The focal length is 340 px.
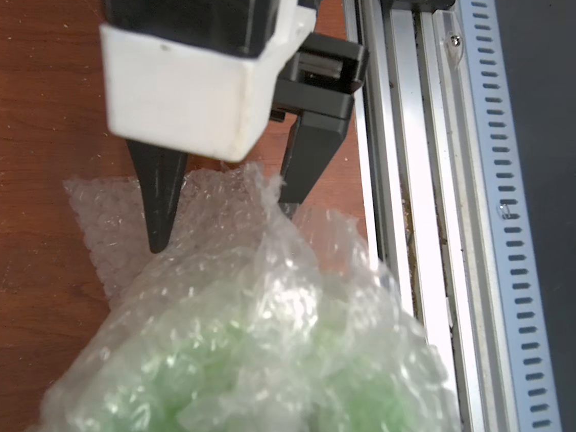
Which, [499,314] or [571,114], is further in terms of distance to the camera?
[571,114]

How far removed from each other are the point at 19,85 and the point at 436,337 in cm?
33.4

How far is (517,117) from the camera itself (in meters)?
0.305

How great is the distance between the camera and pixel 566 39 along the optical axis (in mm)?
330

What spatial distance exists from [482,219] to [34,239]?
32.5 centimetres

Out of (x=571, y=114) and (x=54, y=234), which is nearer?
(x=54, y=234)

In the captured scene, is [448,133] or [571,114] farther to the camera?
[571,114]

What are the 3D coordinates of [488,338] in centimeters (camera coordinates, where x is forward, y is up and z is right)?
(27.4, -9.0, 15.7)

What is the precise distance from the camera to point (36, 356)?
0.203m

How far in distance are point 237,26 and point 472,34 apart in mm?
322

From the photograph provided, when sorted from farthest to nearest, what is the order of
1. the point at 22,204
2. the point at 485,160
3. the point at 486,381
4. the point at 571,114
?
1. the point at 571,114
2. the point at 485,160
3. the point at 486,381
4. the point at 22,204

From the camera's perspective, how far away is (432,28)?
11.72 inches

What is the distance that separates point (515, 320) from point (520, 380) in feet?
0.139

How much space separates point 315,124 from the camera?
146 millimetres

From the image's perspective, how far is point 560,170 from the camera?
309 millimetres

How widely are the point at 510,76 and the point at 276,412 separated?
0.345 metres

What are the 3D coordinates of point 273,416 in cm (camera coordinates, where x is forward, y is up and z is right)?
(7.8, -4.2, -0.3)

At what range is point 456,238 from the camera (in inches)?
10.98

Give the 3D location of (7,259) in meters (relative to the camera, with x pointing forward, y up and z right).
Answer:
(0.205, -0.025, -0.170)

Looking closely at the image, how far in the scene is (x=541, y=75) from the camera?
31.7 centimetres

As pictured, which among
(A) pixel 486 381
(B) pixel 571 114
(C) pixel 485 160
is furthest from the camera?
(B) pixel 571 114

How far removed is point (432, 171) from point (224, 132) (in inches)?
10.00

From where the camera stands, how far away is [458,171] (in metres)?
0.285
